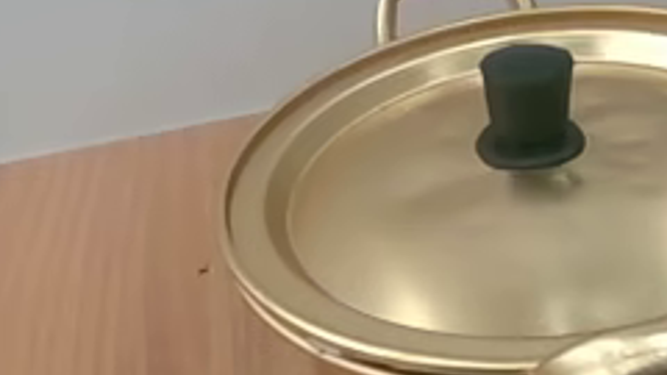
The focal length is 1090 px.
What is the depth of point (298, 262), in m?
0.27
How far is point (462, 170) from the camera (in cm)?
27.6
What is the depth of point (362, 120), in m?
0.32
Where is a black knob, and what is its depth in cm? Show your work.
Position in the image: (532, 134)
Edge pixels: (530, 45), (530, 168)
Apparent size = 168 - 45 = 123 px
Real size ≈ 3.1 cm
Depth = focal length · real size / apparent size = 1090 · 3.1 / 123 = 27.5 cm
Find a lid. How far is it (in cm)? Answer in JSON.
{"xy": [507, 184], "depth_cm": 26.8}
